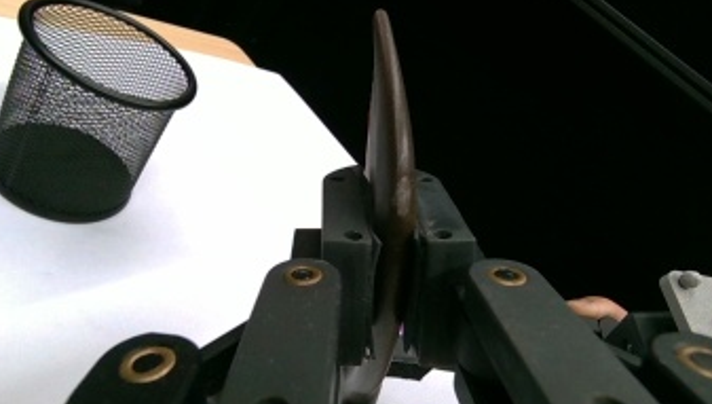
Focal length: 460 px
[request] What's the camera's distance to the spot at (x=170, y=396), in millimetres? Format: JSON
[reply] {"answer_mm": 51}
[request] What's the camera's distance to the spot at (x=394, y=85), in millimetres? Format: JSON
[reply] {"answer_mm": 92}
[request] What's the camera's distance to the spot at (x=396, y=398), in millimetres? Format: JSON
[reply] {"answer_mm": 344}
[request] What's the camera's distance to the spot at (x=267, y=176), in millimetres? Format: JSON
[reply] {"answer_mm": 444}
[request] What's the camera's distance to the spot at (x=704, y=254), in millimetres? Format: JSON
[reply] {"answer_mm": 957}
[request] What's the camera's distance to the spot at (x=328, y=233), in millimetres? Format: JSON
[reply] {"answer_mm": 86}
